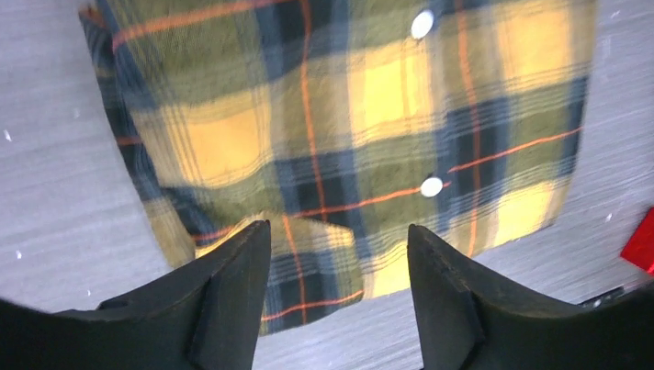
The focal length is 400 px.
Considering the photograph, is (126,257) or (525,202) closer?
(126,257)

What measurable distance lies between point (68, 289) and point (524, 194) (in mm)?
320

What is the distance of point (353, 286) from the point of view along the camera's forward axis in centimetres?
27.2

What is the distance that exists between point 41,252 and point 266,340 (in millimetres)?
166

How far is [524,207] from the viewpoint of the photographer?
295mm

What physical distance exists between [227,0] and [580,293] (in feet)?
1.452

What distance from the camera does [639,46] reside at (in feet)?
1.065

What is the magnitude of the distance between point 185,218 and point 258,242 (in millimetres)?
116

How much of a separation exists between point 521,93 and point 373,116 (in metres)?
0.104

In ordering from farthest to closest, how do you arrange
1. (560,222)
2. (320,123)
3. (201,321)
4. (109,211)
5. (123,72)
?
(560,222) > (109,211) > (320,123) > (123,72) > (201,321)

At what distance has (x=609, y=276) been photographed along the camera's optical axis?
16.39 inches

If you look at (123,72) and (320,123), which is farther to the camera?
(320,123)

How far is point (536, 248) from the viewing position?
369 millimetres

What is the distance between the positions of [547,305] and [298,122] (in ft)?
0.578

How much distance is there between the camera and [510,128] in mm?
257

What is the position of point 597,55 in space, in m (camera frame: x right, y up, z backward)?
(0.225, 0.108, -0.316)

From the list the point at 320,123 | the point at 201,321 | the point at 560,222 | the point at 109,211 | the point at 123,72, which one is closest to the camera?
the point at 201,321

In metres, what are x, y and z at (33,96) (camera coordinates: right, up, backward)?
(-0.160, 0.048, -0.221)

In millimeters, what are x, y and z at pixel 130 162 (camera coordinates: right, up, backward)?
(-109, 12, -225)

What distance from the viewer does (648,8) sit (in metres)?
0.314

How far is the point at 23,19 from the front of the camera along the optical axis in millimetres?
208

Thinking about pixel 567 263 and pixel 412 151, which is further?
pixel 567 263

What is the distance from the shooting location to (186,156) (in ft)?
0.657
